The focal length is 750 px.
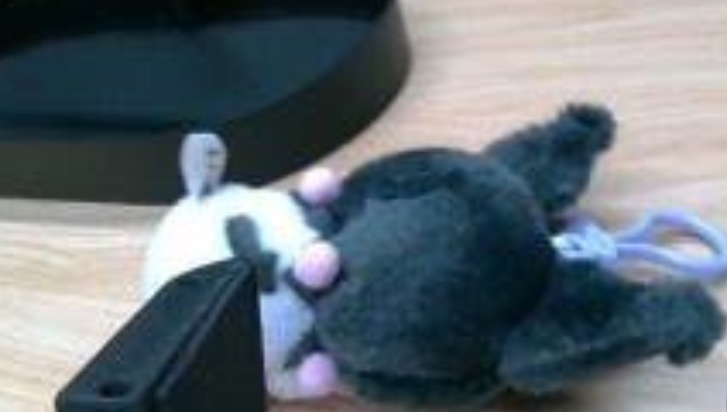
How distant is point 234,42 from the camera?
390mm

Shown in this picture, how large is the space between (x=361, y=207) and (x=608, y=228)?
0.085 m

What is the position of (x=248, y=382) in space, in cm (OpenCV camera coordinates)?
(-1.5, 2.3, 9.8)

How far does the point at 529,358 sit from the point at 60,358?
15.7 cm

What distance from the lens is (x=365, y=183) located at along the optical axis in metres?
0.177

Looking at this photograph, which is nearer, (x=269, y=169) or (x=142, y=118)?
(x=269, y=169)

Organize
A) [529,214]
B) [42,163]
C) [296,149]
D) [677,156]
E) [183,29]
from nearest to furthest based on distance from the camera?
[529,214], [677,156], [296,149], [42,163], [183,29]

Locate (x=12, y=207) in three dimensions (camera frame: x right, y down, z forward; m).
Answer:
(-0.144, 0.002, 0.324)

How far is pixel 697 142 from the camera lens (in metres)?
0.234

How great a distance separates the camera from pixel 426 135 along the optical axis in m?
0.280

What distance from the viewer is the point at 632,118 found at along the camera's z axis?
0.832 ft

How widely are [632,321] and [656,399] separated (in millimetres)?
35

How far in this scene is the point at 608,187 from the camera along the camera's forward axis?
22.9 centimetres

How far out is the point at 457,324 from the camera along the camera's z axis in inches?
6.09

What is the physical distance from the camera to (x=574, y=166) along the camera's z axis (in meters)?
0.188

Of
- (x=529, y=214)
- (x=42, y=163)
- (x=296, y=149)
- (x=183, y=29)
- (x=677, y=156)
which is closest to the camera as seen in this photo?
(x=529, y=214)

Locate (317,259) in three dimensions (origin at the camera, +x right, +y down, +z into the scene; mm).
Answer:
(-10, 12, 162)

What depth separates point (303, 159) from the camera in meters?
0.282

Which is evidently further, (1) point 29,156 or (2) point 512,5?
(2) point 512,5

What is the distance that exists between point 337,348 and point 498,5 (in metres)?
0.232

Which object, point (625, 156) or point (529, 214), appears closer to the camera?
point (529, 214)

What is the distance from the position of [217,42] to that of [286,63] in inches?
2.31
